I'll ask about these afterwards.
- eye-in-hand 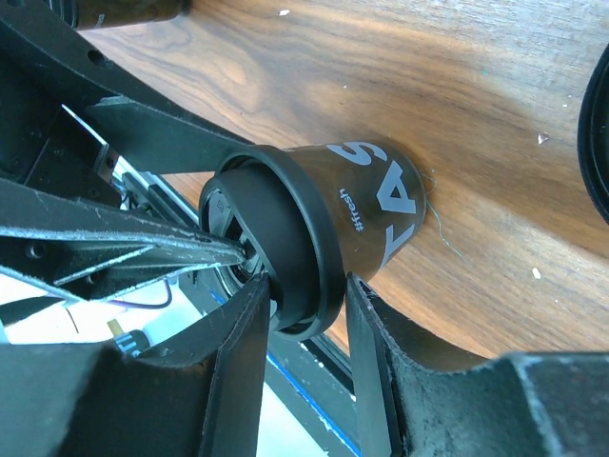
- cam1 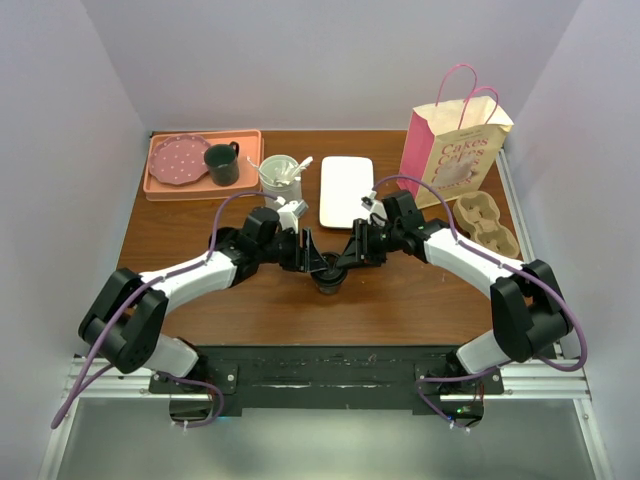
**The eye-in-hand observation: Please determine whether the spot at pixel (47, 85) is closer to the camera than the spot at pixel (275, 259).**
No

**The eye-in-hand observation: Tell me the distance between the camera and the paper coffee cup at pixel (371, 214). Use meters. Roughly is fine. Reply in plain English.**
The z-distance from the camera to the paper coffee cup at pixel (371, 214) is 0.16 metres.

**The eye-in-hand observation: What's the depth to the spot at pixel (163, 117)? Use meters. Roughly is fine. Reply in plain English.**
Measured from the camera, the spot at pixel (163, 117) is 0.16 metres away.

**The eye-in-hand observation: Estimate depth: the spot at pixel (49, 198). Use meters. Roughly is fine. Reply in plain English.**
The distance from the camera to the spot at pixel (49, 198) is 0.13 metres.

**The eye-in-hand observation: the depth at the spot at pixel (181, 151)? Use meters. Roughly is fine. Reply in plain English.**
The spot at pixel (181, 151) lies at roughly 0.18 metres from the camera.

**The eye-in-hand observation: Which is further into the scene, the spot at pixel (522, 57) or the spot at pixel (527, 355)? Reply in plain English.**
Given the spot at pixel (522, 57) and the spot at pixel (527, 355), the farther one from the lens is the spot at pixel (522, 57).

